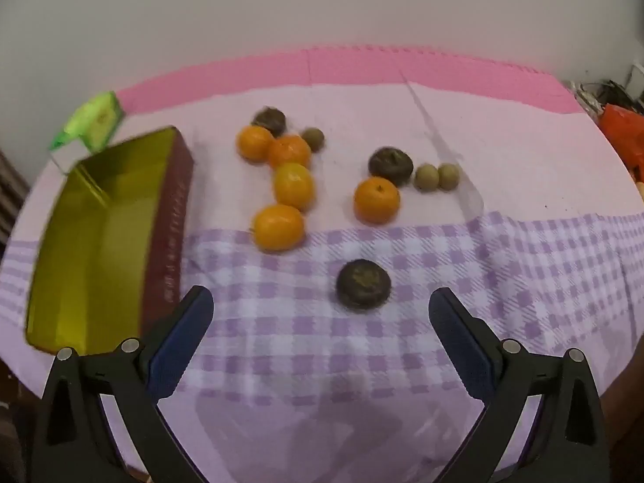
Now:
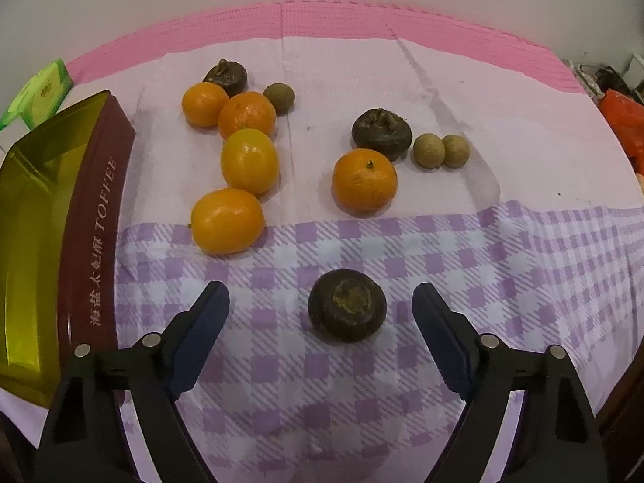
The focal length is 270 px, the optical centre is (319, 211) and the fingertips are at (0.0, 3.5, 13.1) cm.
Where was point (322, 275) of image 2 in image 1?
[345, 265]
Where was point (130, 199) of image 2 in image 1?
[195, 212]
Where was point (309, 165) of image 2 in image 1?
[336, 189]
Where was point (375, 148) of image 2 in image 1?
[385, 176]
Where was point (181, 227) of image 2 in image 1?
[242, 232]
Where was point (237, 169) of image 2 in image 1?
[285, 191]
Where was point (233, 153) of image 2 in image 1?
[282, 180]
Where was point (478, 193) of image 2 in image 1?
[467, 208]
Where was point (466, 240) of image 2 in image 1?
[456, 243]
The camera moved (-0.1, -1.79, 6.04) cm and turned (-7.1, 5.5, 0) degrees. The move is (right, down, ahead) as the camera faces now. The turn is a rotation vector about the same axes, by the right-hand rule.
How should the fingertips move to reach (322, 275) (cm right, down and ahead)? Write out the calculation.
In image 1: (345, 265)
Lens distortion: small
Without the rotation = (345, 265) rotated by (7.1, -5.5, 0) degrees = (319, 231)
Shift in y = 231 - 275 = -44 px
Pixels from centre = 231 - 211 = 20 px
Depth = (focal length * move down - pixels from centre * move ahead) / shift = (270 * (-1.79) - 20 * 6.04) / (-44) = (-483.3 - 120.8) / (-44) = -604.1 / (-44) = 13.7 cm
Right of the camera: about 0.1 cm
Down from the camera: about 3.4 cm
Offset = (right, down, depth) - fingertips = (0.1, 3.4, 13.7) - (0.0, 3.5, 13.1) = (0.1, -0.1, 0.6) cm
Between the fingers? maybe
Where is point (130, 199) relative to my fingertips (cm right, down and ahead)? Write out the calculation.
In image 1: (195, 212)
Lens distortion: too large to triangulate
Depth by eye: about 15.7 cm
Right of the camera: about -13.4 cm
Down from the camera: about -0.8 cm
Offset = (right, down, depth) - fingertips = (-13.4, -0.8, 15.7) - (0.0, 3.5, 13.1) = (-13.4, -4.3, 2.6) cm
Between the fingers? no
